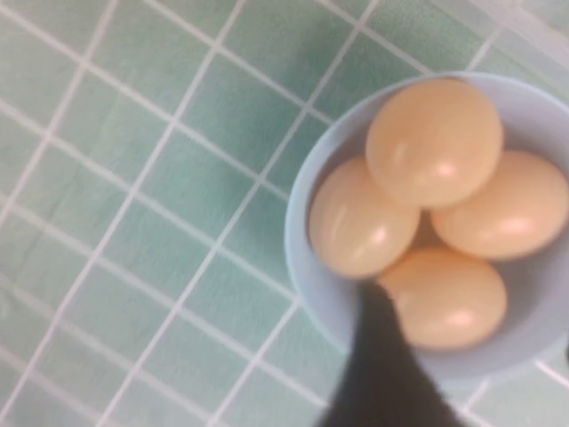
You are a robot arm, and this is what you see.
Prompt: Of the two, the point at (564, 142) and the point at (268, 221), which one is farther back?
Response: The point at (268, 221).

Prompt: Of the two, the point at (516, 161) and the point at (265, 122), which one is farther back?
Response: The point at (265, 122).

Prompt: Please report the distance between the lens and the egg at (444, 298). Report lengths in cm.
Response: 20.9 cm.

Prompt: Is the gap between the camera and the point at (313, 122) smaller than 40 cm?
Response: Yep.

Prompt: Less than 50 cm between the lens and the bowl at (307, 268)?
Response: Yep.

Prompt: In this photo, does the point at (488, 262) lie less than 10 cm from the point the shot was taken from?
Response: Nope.

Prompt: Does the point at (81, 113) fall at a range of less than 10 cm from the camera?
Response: Nope.

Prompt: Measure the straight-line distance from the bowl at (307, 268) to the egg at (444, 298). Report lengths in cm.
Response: 5.5 cm.

